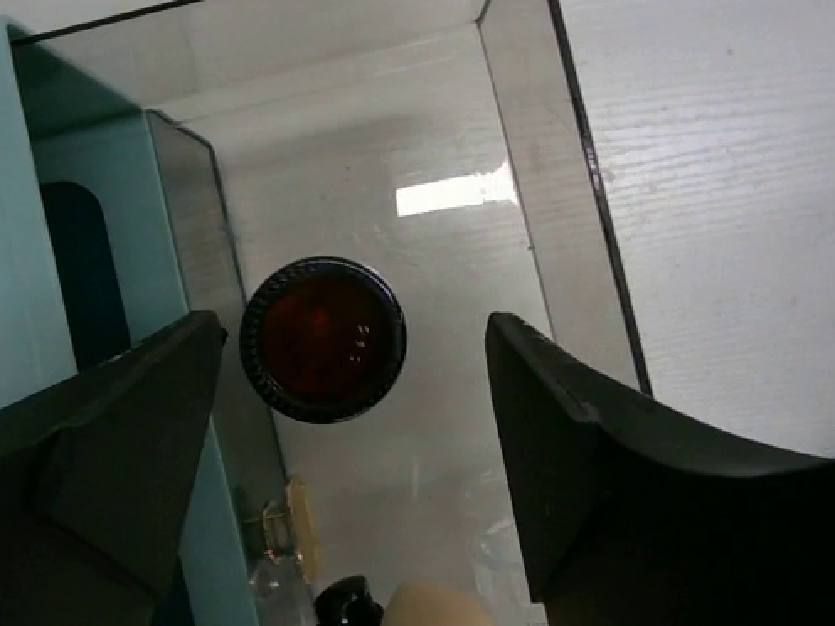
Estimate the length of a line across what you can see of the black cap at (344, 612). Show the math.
Actual size ≈ 2.0 cm
Edge pixels: (315, 612), (382, 612)
Size in the image = 382 - 315 = 67 px
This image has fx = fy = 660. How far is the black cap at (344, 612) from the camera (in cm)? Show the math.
Depth = focal length * actual size / size in the image = 660 * 2.0 / 67 = 19.7 cm
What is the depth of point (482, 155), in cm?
30.0
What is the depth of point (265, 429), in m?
0.28
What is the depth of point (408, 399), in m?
0.30
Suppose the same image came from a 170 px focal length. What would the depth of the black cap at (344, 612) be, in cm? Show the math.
Depth = focal length * actual size / size in the image = 170 * 2.0 / 67 = 5.1 cm
